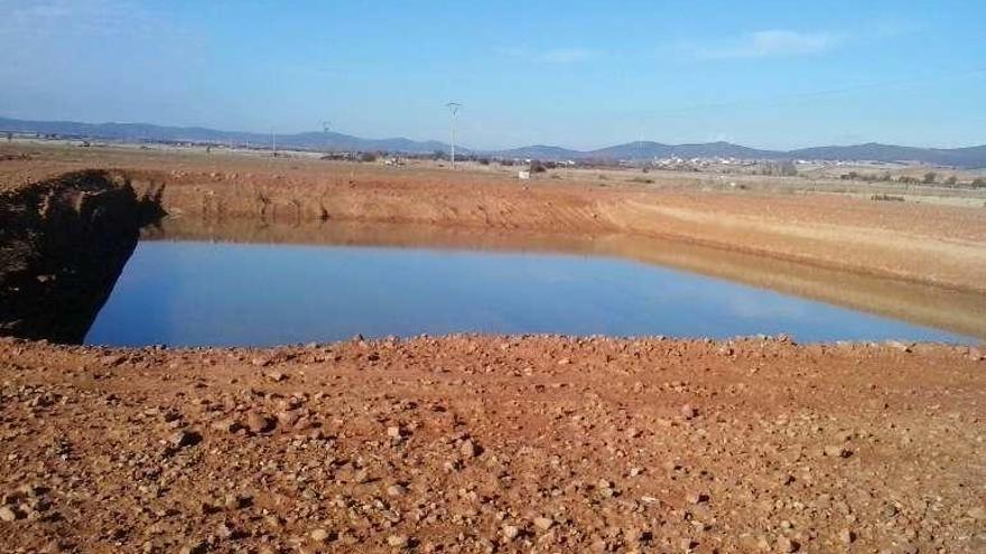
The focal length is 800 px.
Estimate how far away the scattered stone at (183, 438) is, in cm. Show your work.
Endpoints: (168, 440), (201, 436)
True size ~ 25.0 cm
Size in pixels = sqrt((201 - 168)**2 + (440 - 436)**2) = 33 px
Depth = focal length * true size / size in pixels = 800 * 25.0 / 33 = 606.1 cm
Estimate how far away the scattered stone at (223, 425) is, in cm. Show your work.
Endpoints: (211, 425), (239, 425)
True size ~ 21.6 cm
Size in pixels = 239 - 211 = 28 px
Depth = focal length * true size / size in pixels = 800 * 21.6 / 28 = 617.1 cm
